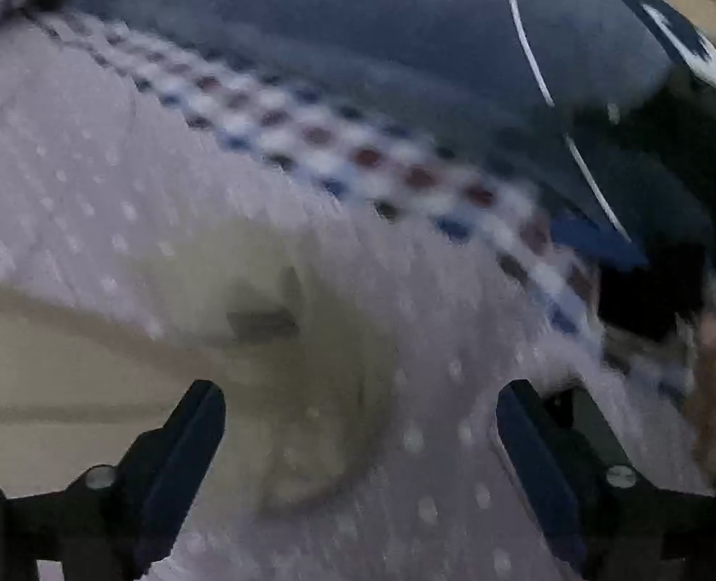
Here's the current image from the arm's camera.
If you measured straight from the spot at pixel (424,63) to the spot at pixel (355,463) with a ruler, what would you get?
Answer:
27.6cm
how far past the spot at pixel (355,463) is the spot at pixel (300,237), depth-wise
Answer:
8.7cm
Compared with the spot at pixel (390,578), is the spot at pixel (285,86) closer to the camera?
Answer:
no
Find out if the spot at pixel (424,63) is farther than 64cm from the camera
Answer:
no
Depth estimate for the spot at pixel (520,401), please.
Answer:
10.3cm
